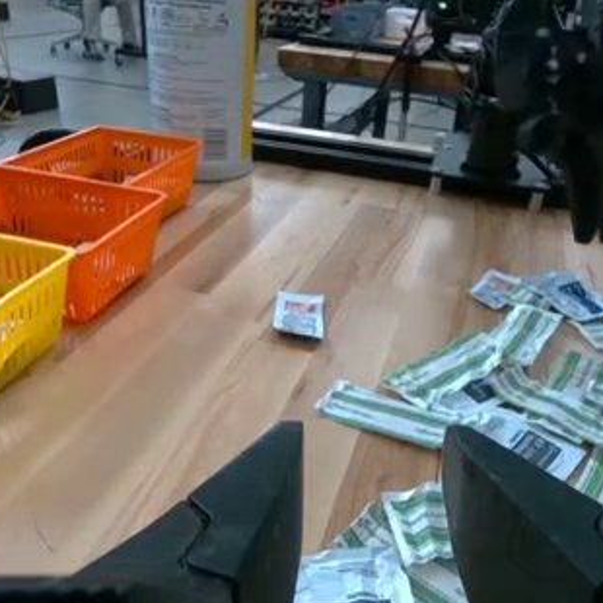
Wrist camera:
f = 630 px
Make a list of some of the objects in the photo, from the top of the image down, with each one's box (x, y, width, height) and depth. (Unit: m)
1. orange plastic basket: [2, 126, 198, 92], 0.600 m
2. white packet: [272, 292, 53, 48], 0.432 m
3. green striped packet: [490, 305, 72, 63], 0.424 m
4. green striped packet: [383, 333, 117, 75], 0.373 m
5. green striped packet: [315, 381, 167, 68], 0.355 m
6. green striped packet: [381, 482, 72, 84], 0.280 m

